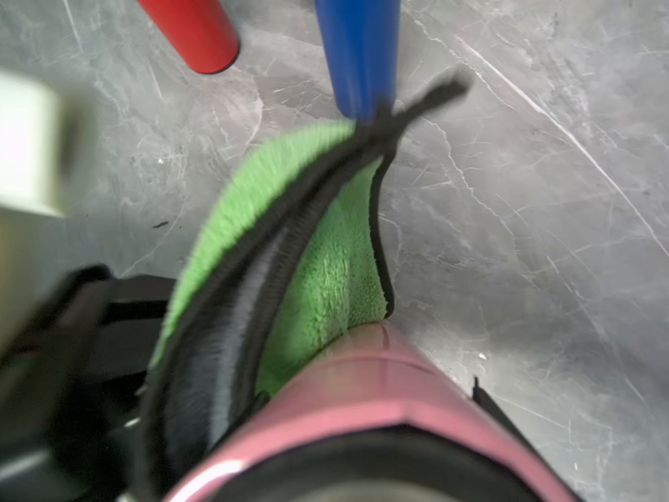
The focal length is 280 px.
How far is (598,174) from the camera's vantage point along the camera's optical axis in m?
0.23

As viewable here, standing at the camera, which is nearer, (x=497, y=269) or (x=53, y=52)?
(x=497, y=269)

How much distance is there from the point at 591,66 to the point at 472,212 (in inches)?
7.32

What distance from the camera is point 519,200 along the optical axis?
23.4 centimetres

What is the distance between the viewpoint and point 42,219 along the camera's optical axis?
29.4 centimetres

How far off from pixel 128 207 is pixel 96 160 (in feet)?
0.20

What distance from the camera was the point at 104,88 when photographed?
1.024ft

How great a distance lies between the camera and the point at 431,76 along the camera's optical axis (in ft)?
0.87

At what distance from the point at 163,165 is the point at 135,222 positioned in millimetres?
57

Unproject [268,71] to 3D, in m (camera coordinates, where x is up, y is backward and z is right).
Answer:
(0.171, -0.291, -0.066)

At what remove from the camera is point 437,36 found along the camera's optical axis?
0.27 metres

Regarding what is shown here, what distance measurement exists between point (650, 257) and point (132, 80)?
1.683 feet

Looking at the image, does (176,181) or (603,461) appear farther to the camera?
(176,181)

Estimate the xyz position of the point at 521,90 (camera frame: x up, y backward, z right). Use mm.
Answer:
(145, -251, 181)

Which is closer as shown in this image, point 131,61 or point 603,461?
point 603,461

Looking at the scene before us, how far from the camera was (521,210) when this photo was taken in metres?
0.23

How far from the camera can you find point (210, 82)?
297 mm
